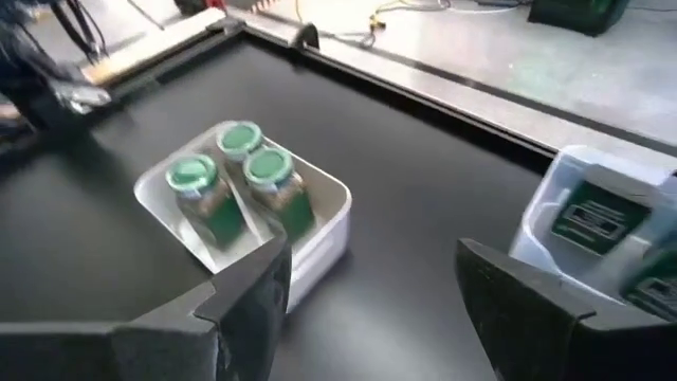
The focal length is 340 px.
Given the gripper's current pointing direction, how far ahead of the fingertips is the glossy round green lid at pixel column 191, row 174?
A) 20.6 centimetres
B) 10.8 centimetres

A

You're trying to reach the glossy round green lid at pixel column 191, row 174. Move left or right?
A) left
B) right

A

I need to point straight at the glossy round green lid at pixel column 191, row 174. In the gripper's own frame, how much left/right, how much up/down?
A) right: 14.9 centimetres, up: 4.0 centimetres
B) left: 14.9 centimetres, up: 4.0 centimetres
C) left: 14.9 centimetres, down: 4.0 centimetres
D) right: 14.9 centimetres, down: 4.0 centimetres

C

